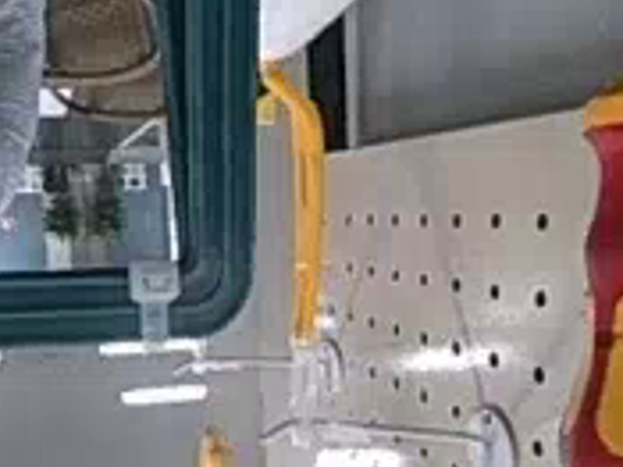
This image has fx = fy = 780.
* **camera depth of the point at <382, 51>:** 49.2 cm
* **the point at <364, 101> depth (from camera):** 51.5 cm
* **proximity winner the point at <606, 294> vs the point at <105, 1>:** the point at <606, 294>
* **depth to the point at <564, 229>:** 29.4 cm
* **the point at <105, 1> to the point at <382, 51> dist:** 123.3 cm
* **the point at <457, 297> camera range:** 36.0 cm
* **d(the point at <606, 294>, the point at <457, 297>):** 22.4 cm
* **the point at <425, 215> camera range:** 38.6 cm
